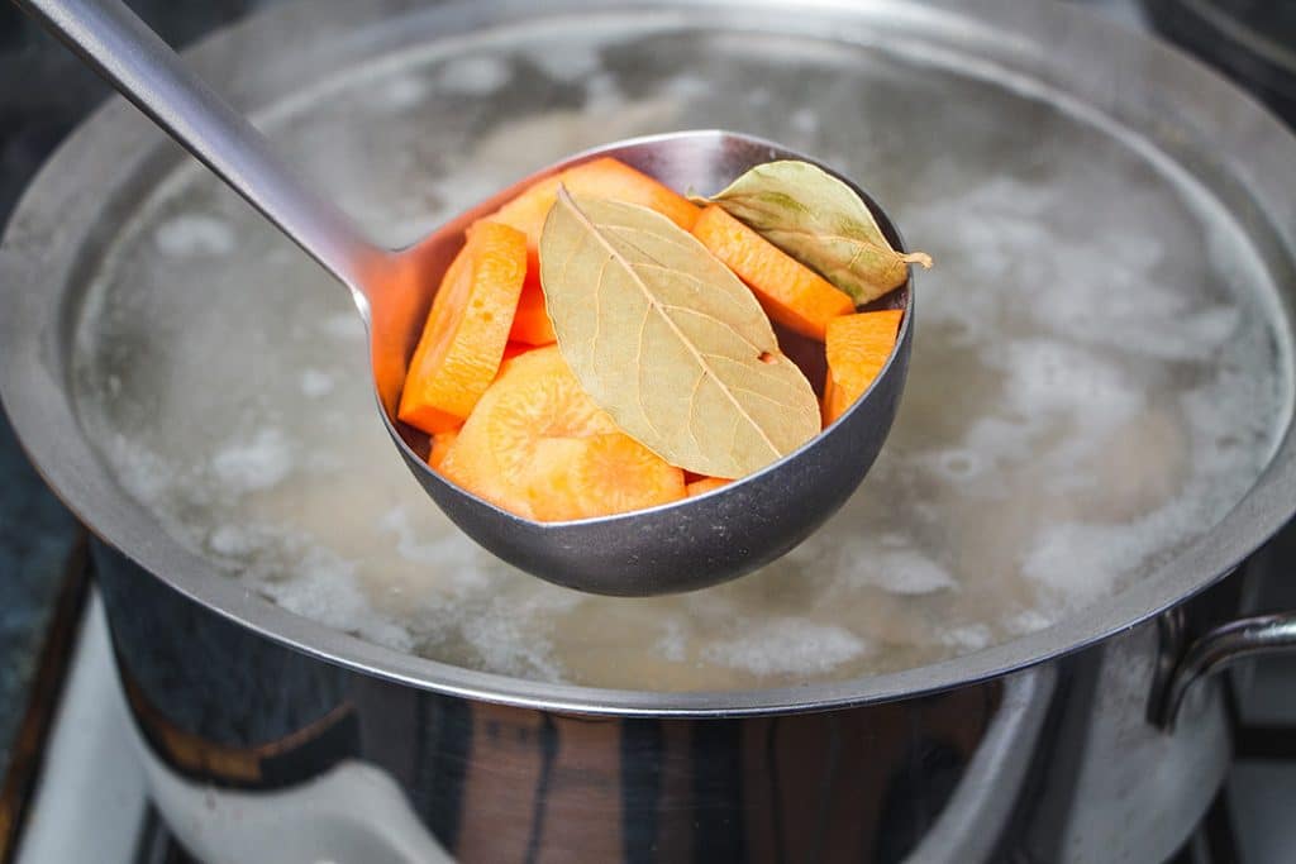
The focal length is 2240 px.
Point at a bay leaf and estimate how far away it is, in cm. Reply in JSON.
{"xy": [668, 339], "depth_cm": 33.3}
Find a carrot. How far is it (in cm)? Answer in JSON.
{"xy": [552, 447], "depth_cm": 33.0}
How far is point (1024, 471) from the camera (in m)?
0.39
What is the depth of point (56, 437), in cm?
35.8
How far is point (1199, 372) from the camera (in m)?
0.41
